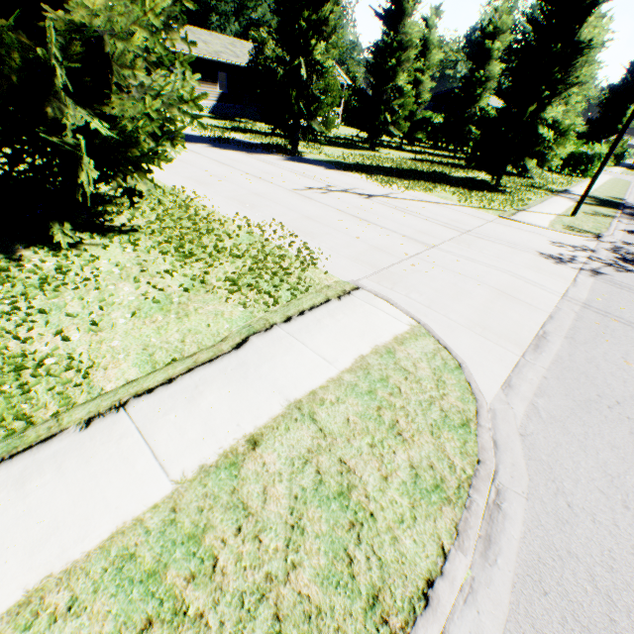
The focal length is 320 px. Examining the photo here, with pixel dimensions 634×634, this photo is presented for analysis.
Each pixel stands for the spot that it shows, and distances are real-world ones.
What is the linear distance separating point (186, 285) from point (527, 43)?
854 inches

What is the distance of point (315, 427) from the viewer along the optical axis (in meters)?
3.40

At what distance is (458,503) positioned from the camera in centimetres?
294

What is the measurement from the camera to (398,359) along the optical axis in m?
4.52

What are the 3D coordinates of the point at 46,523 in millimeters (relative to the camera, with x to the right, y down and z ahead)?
(-2038, 1554, 2385)

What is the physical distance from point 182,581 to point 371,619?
134 centimetres

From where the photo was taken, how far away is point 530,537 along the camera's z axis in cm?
288

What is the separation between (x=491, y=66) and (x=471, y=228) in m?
31.0

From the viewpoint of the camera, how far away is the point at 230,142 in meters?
18.9

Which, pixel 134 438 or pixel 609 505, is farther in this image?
pixel 609 505

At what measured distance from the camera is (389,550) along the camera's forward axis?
2.55 metres

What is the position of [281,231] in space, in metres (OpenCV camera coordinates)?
(-0.92, -2.23, 8.25)

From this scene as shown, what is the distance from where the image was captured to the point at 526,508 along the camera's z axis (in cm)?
309

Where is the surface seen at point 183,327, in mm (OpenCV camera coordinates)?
(-1931, 151, 4594)

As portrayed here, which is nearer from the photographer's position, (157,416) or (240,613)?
(240,613)

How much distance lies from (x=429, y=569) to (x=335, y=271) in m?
5.20

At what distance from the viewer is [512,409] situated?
413cm

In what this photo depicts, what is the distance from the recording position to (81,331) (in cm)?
424

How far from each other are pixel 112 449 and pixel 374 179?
1555 centimetres

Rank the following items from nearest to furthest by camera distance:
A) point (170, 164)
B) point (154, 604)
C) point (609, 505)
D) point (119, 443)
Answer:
point (154, 604), point (119, 443), point (609, 505), point (170, 164)

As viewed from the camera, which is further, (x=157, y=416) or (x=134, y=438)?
(x=157, y=416)

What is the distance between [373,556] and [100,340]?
4003 millimetres

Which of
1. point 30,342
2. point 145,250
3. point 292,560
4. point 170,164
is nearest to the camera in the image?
point 292,560
